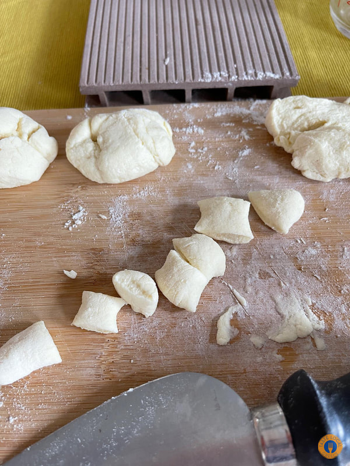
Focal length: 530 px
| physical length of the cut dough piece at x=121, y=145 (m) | 0.063 |
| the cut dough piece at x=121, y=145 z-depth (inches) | 12.2 |
